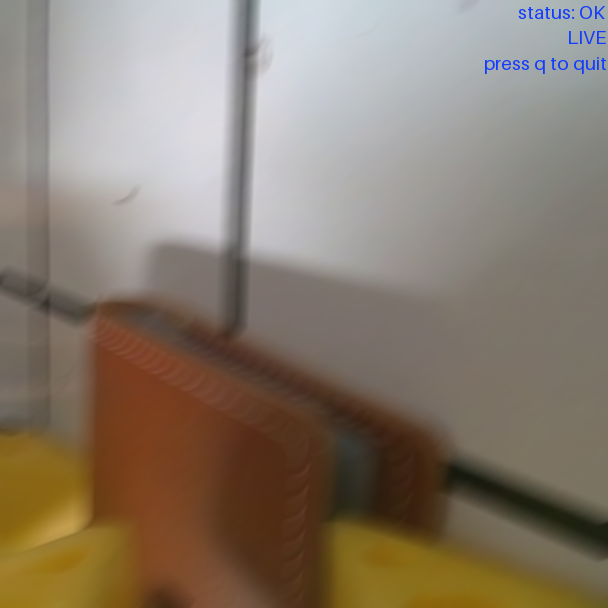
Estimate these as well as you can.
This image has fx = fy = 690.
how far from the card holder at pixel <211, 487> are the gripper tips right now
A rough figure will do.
1 centimeter
